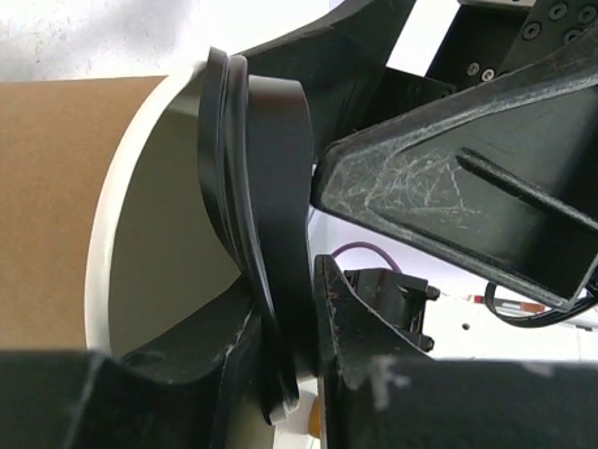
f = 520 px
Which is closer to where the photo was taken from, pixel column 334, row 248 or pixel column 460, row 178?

Pixel column 460, row 178.

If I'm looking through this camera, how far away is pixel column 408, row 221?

115 mm.

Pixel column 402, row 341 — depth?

84 mm.

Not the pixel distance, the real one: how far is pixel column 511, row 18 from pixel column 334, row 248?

633 mm.

